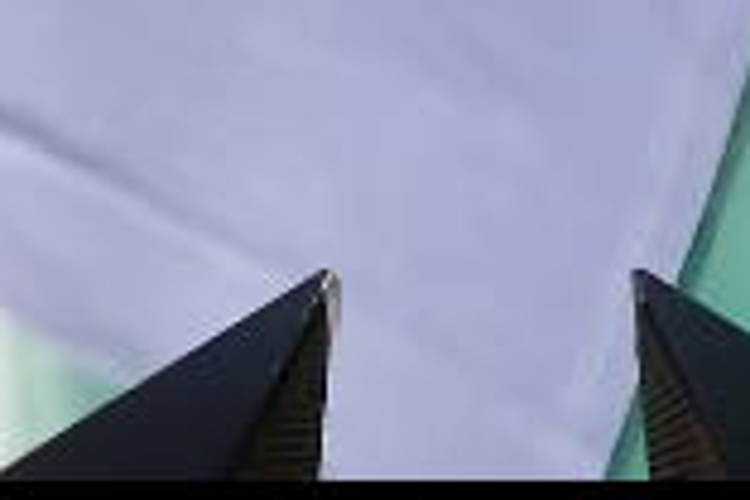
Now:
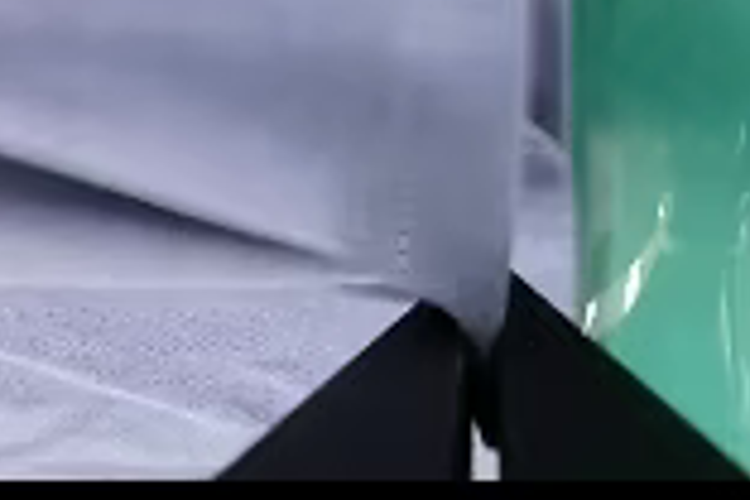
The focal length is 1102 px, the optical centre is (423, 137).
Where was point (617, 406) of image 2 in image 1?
on the gripper
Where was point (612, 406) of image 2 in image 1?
on the gripper
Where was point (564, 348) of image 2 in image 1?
on the gripper
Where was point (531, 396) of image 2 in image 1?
on the gripper
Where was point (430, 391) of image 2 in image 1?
on the gripper
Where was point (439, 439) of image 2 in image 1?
on the gripper
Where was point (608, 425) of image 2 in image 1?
on the gripper
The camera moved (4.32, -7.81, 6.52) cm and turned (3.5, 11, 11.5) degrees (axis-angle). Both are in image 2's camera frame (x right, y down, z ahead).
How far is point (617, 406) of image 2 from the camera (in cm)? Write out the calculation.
In image 1: it moves with the camera, so can't triangulate
Depth by eye ≈ 12.0 cm
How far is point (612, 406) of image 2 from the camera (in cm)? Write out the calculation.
In image 1: it moves with the camera, so can't triangulate
Depth by eye ≈ 12.0 cm
